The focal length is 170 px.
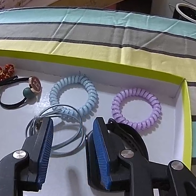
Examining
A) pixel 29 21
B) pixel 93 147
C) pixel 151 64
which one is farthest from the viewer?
pixel 29 21

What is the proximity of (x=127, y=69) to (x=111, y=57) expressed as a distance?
0.056 meters

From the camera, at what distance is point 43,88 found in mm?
194

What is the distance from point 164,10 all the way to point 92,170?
1.263 metres

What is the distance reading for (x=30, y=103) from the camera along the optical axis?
0.594 ft

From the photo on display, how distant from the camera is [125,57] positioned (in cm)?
22.4

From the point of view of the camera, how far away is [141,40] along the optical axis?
0.802 feet

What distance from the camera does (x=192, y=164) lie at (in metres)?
0.140

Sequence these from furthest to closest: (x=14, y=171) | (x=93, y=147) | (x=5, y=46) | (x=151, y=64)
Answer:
(x=5, y=46) > (x=151, y=64) > (x=93, y=147) > (x=14, y=171)

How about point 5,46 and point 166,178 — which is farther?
point 5,46

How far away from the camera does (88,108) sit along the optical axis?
6.72 inches

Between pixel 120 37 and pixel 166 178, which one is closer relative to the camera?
pixel 166 178

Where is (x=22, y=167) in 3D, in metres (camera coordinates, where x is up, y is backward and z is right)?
(-0.035, -0.071, -0.035)

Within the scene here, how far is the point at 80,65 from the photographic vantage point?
0.185 metres

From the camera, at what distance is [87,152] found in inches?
5.67

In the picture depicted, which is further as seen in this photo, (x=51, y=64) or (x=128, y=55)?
(x=128, y=55)

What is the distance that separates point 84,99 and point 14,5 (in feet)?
1.992

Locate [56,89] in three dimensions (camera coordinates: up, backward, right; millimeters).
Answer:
(9, -186, -47)

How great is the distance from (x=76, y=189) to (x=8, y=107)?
0.119 meters

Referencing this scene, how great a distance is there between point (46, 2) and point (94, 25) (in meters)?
0.529

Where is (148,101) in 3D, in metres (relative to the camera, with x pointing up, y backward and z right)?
(-0.005, -0.180, 0.056)

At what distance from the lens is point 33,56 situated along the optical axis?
0.190 m
